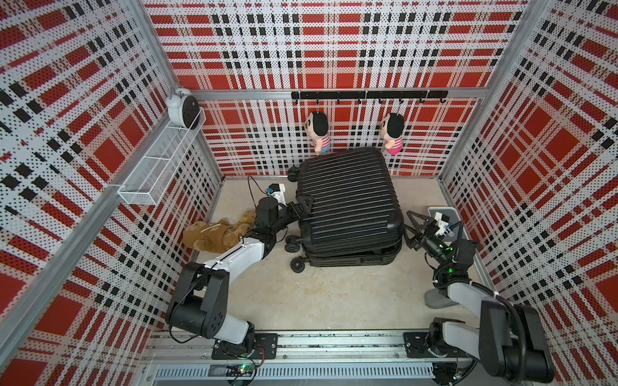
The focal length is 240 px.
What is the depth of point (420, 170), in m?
1.258
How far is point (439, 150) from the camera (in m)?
1.162
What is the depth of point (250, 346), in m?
0.675
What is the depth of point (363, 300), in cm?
85.0
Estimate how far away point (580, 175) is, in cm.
61.3
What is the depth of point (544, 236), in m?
0.717
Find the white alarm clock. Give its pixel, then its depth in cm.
(184, 110), 80.3 cm
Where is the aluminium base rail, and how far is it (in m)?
(292, 358), 0.739 m
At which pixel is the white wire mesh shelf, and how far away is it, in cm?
(149, 181), 70.4 cm
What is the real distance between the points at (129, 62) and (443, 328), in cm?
118.4
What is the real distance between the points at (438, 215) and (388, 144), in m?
0.379
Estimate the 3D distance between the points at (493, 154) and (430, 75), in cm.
39.3
